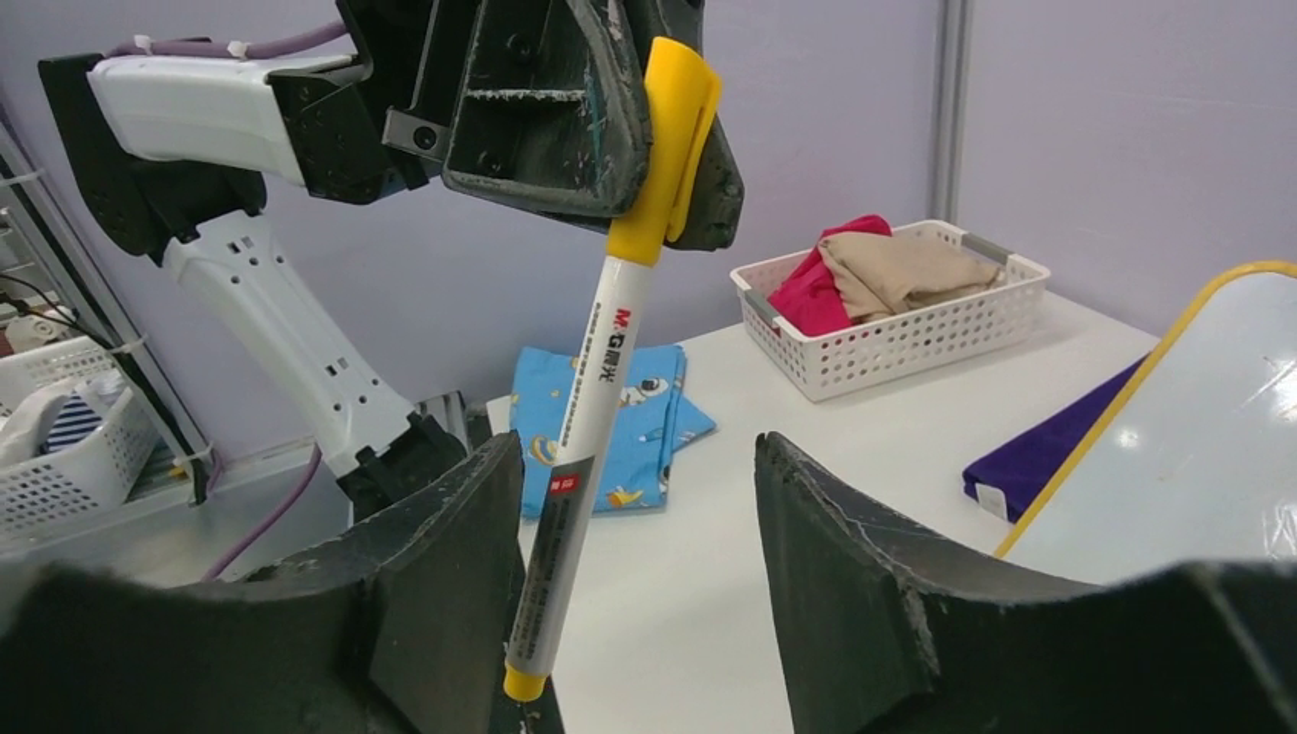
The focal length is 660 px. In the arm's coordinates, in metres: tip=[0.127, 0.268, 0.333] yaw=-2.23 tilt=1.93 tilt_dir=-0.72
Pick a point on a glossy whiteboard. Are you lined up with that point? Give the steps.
Glossy whiteboard: at (1176, 490)
Where the gripper would land, going straight down: (638, 443)
Gap right in the picture ≈ 0.246 m
Gap up in the picture ≈ 0.132 m, ignoring height (the point only appears below the landing spot because of the viewpoint)
Picture right, in the arm's axes = (cos(yaw), sin(yaw)) = (cos(-2.23), sin(-2.23)) = (-0.612, -0.790)
Picture up, in the arm's axes = (-sin(yaw), cos(yaw)) = (0.790, -0.612)
Move = gap right · picture right + gap up · picture up = 0.246 · (-0.612, -0.790) + 0.132 · (0.790, -0.612) = (-0.046, -0.275) m
New position = tip + move = (0.127, 0.268) + (-0.046, -0.275) = (0.081, -0.007) m
Length of the move = √((-0.046)² + (-0.275)²) = 0.279 m
Lined up (within 0.02 m)? 0.279 ≥ 0.02, so no
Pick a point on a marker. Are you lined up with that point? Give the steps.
Marker: at (682, 83)
Where the gripper would land, going straight down: (638, 443)
Gap right in the picture ≈ 0.021 m
Gap up in the picture ≈ 0.011 m
Picture right, in the arm's axes = (cos(yaw), sin(yaw)) = (cos(-2.23), sin(-2.23)) = (-0.612, -0.790)
Picture up, in the arm's axes = (-sin(yaw), cos(yaw)) = (0.790, -0.612)
Move = gap right · picture right + gap up · picture up = 0.021 · (-0.612, -0.790) + 0.011 · (0.790, -0.612) = (-0.004, -0.023) m
New position = tip + move = (0.127, 0.268) + (-0.004, -0.023) = (0.123, 0.245) m
Length of the move = √((-0.004)² + (-0.023)²) = 0.023 m
Lined up (within 0.02 m)? 0.023 ≥ 0.02, so no
